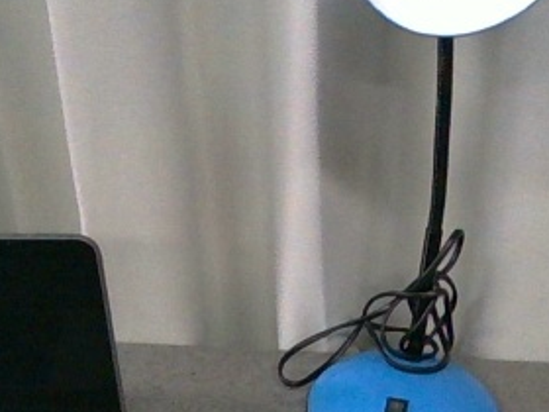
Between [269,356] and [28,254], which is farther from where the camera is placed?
[269,356]

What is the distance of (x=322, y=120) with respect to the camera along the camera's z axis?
546 mm

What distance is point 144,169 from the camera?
58.0cm

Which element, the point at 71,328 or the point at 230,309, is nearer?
the point at 71,328

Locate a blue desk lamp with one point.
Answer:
[434,154]

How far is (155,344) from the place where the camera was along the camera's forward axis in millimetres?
649

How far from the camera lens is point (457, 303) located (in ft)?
2.026

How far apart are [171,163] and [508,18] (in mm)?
274

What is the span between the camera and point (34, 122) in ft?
2.029

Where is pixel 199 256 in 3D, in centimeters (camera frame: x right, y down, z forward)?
(-6.1, 4.1, 63.0)

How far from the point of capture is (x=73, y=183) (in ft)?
1.947

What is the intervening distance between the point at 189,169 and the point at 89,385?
240 millimetres

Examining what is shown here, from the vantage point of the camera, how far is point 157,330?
650 millimetres

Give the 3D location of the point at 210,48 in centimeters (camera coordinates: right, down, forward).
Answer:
(-4.6, -11.3, 57.8)

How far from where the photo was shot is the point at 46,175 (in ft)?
2.092

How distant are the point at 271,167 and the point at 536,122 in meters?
0.192

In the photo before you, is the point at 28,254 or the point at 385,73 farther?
the point at 385,73

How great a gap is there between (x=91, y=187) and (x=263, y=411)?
210 millimetres
